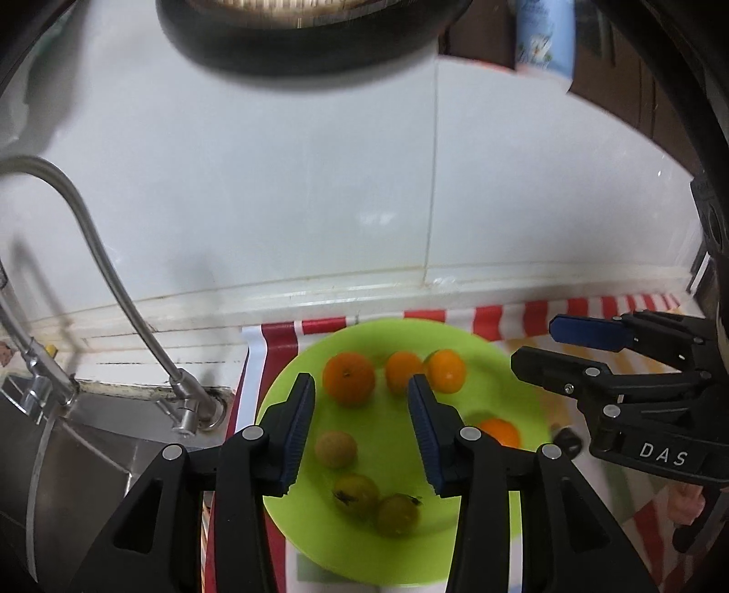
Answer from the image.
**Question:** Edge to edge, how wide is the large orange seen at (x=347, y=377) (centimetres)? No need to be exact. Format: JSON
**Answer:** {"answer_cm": 4}

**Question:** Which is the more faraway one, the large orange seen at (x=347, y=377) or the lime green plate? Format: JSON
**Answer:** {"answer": "large orange"}

